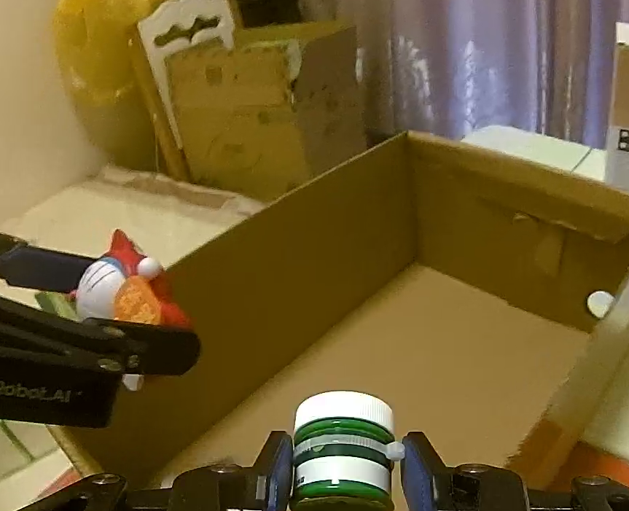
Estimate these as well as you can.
nearest pick (point x=329, y=119, the white cap near x=344, y=407)	the white cap near x=344, y=407
point x=251, y=109 z distance from camera	117.9 cm
nearer of point x=356, y=348 and point x=21, y=214	point x=356, y=348
